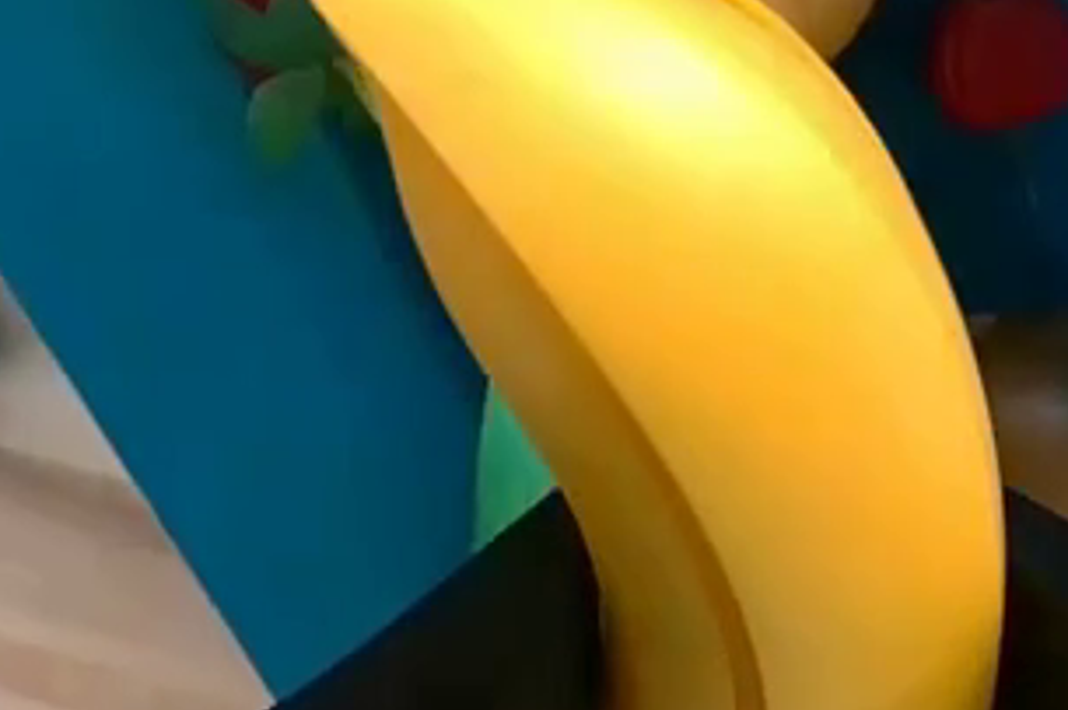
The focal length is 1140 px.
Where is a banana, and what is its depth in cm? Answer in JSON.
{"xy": [649, 187], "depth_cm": 7.0}
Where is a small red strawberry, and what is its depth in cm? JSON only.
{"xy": [1006, 64], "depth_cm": 15.0}
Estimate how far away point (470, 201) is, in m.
0.074
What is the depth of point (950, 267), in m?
0.177
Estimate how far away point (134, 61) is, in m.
0.134
